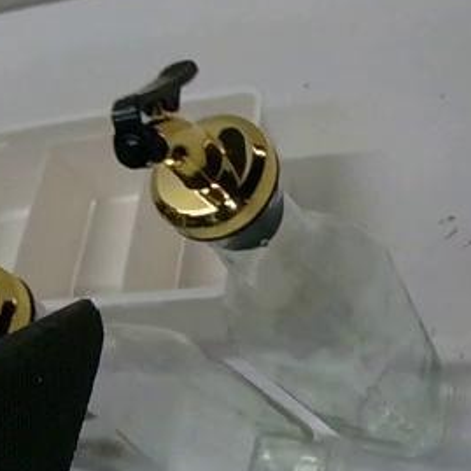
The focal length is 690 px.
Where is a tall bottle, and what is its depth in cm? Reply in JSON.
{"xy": [321, 316], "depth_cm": 22.6}
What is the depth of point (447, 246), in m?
0.438
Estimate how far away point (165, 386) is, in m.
0.245
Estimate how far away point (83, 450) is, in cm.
22.4
